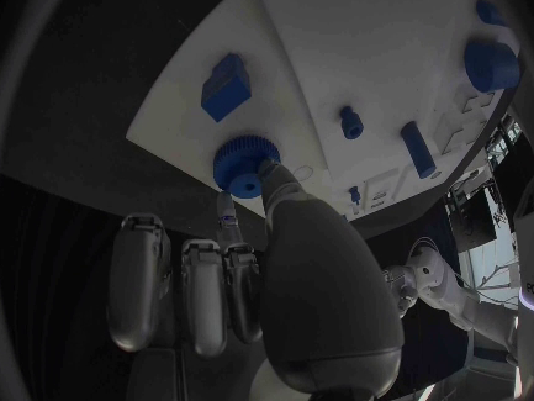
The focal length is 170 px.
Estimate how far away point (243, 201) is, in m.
0.203
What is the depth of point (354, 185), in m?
0.214
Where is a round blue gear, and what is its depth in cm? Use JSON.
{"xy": [236, 164], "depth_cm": 12.3}
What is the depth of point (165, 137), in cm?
10.2
